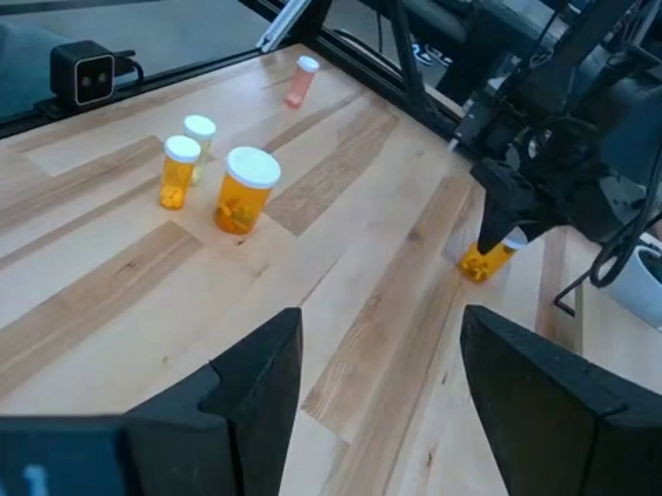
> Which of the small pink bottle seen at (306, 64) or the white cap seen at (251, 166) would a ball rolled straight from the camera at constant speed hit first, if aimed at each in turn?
the white cap
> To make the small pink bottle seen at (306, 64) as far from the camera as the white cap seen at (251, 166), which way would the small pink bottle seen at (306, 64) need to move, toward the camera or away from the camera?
toward the camera
